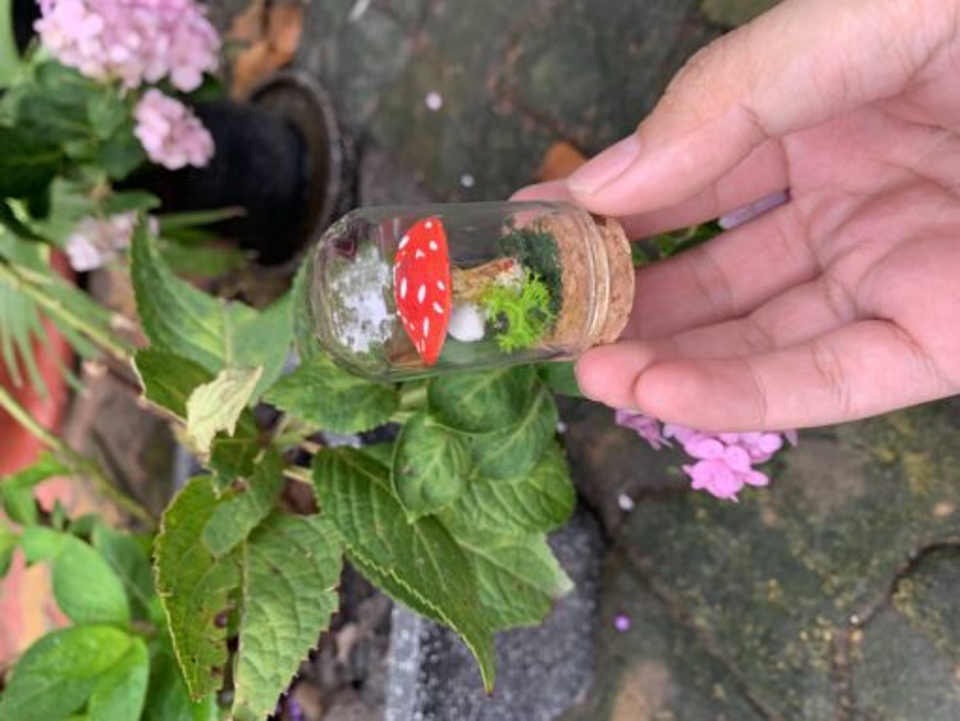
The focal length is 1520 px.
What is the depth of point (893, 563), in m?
0.314
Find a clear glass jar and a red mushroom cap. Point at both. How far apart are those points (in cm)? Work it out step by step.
Clear glass jar: at (465, 285), depth ≈ 27.0 cm
Red mushroom cap: at (424, 287), depth ≈ 26.7 cm
Difference across the image ≈ 0.7 cm
Depth difference = 27.0 − 26.7 = 0.3 cm
Distance = √(difference across the image² + depth difference²) = √(0.7² + 0.3²) = 0.8 cm
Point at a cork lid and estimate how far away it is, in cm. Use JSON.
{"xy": [616, 279], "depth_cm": 27.4}
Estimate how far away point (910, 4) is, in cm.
25.1
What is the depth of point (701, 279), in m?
0.308
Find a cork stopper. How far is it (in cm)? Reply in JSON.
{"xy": [593, 283], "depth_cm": 27.3}
